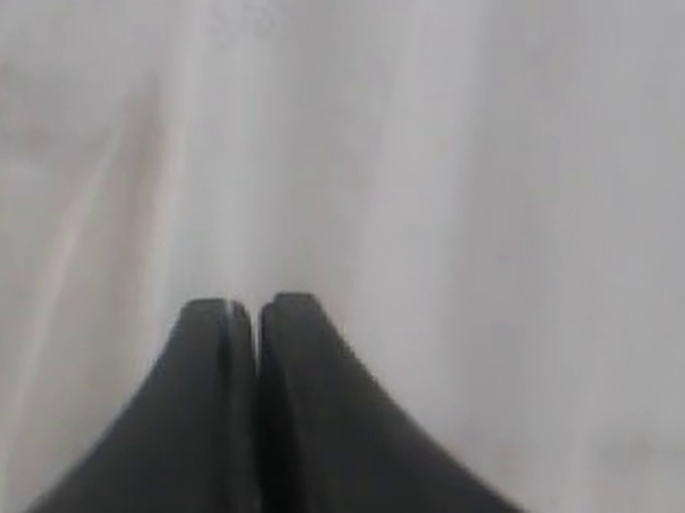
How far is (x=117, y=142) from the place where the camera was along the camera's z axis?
66.9cm

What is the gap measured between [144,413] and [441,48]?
0.671m

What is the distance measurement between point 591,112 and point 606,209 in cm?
7.3

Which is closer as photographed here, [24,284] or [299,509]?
[299,509]

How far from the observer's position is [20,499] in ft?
2.399

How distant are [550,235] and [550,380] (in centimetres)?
11.2

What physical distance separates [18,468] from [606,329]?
43.6 centimetres

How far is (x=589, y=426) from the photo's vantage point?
33.18 inches

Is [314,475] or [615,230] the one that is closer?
[314,475]

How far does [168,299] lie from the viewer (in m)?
0.714

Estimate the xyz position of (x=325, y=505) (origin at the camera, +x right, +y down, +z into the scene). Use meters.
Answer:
(-0.001, 0.017, 0.076)

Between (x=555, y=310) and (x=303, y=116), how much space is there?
9.50 inches

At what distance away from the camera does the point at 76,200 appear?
2.214 feet

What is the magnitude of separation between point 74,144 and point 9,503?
254mm

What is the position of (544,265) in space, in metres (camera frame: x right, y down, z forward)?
(0.147, 0.005, 0.797)

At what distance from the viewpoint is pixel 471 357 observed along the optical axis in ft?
2.635

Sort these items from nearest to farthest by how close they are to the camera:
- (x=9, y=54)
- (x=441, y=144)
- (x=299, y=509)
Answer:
(x=299, y=509), (x=9, y=54), (x=441, y=144)

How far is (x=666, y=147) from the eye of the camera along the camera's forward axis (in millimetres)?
796

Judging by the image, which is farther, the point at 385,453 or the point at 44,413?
the point at 44,413

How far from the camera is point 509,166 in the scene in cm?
77.1

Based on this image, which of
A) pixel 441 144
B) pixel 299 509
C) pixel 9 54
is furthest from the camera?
pixel 441 144

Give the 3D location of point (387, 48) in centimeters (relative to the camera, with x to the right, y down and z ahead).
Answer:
(3.2, -14.4, 72.4)

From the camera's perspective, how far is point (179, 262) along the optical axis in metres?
0.714
